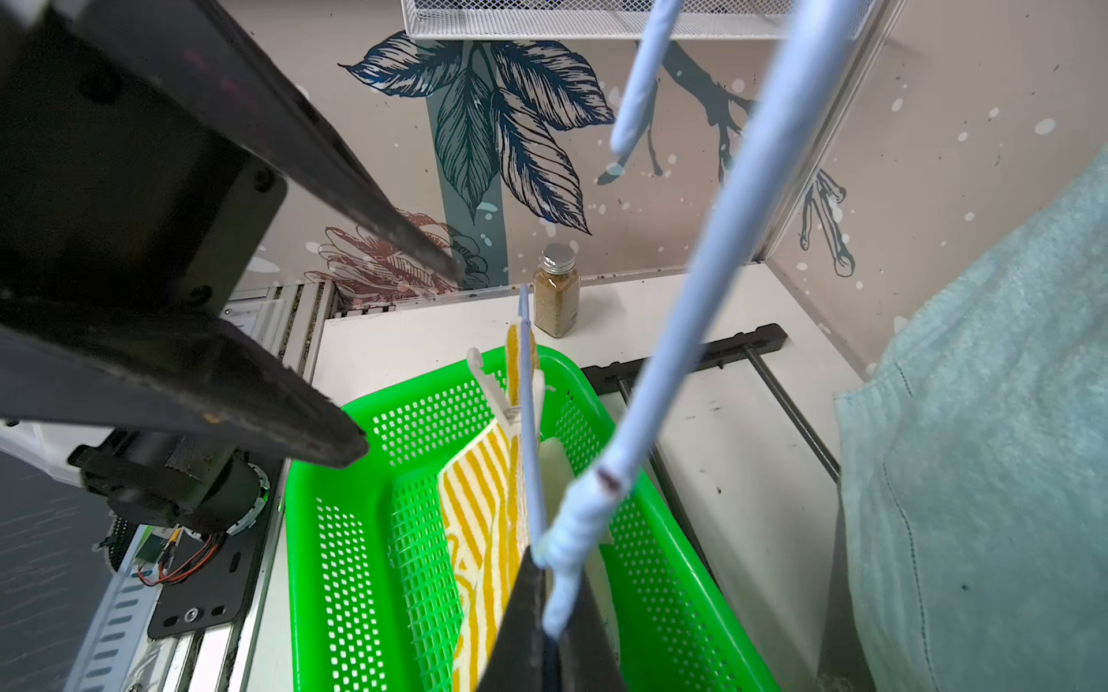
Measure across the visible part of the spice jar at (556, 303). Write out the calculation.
True size: about 12.2 cm
Edge pixels: (556, 243), (556, 338)
Apparent size = 338 - 243 = 95 px
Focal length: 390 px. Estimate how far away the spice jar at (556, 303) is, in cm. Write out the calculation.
Depth = focal length * true size / apparent size = 390 * 12.2 / 95 = 50.1 cm
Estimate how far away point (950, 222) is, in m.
0.443
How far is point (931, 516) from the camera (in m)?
0.233
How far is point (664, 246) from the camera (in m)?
0.692
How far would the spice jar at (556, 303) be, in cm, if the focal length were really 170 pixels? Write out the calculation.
Depth = focal length * true size / apparent size = 170 * 12.2 / 95 = 21.8 cm
